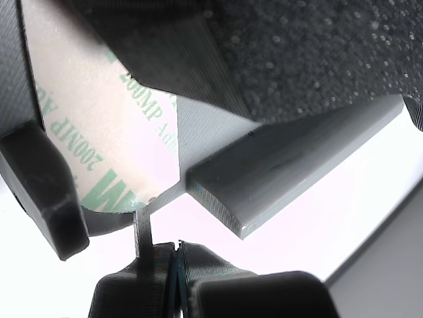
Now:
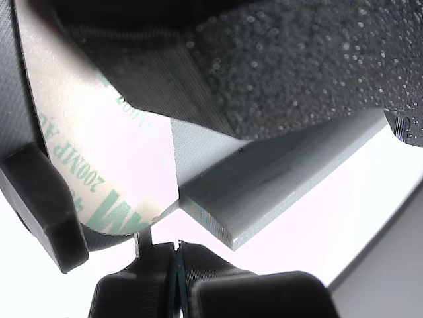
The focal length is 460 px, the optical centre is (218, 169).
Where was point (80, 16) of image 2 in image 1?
out of view
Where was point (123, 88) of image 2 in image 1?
[131, 63]
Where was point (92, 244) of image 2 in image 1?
[93, 228]
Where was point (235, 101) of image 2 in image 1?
[253, 79]
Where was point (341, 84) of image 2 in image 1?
[366, 66]
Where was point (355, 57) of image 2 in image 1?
[383, 38]
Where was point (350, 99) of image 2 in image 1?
[374, 82]
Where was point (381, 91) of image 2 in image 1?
[406, 76]
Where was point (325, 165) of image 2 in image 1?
[338, 153]
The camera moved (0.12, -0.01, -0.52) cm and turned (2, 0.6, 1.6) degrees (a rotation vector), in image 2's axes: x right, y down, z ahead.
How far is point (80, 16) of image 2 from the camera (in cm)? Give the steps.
Same point in image 1: out of view, so can't triangulate
Depth: about 5.4 cm
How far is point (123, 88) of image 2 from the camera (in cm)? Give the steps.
Same point in image 1: (131, 63)
Lens distortion: too large to triangulate
Depth: about 6.8 cm
